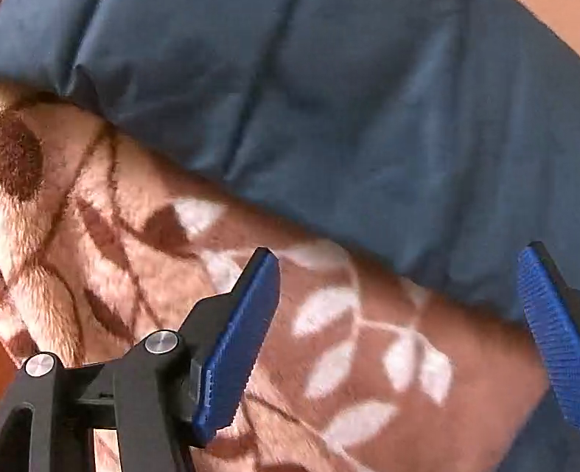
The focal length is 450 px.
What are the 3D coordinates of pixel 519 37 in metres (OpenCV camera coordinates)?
(0.099, -0.085, 0.163)

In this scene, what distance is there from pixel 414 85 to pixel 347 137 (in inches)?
1.23

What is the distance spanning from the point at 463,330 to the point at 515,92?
0.102 m

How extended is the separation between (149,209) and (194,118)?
0.031m

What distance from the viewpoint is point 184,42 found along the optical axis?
0.100 m

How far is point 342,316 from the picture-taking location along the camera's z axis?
0.153 metres

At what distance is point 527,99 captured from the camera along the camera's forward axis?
16.0cm

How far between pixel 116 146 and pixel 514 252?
13.9 cm

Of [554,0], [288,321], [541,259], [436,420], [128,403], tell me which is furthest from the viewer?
[554,0]

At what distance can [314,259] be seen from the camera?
0.489 feet

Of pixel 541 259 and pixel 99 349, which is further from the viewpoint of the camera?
pixel 99 349

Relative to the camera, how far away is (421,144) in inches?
5.37

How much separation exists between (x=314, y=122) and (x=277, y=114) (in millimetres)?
12

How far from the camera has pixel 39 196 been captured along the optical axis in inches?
4.18

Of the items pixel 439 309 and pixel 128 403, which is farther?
pixel 439 309

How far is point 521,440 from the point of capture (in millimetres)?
158

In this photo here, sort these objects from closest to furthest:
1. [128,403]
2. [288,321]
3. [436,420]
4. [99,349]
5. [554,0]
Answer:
[128,403]
[99,349]
[288,321]
[436,420]
[554,0]

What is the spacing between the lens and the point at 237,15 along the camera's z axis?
0.344 ft

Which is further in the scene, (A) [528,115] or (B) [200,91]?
(A) [528,115]

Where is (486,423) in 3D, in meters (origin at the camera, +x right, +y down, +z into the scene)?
(0.082, 0.090, 0.179)

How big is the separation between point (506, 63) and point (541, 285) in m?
0.112

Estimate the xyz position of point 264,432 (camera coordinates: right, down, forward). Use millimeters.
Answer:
(-12, 65, 140)

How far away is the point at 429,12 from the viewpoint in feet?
0.443
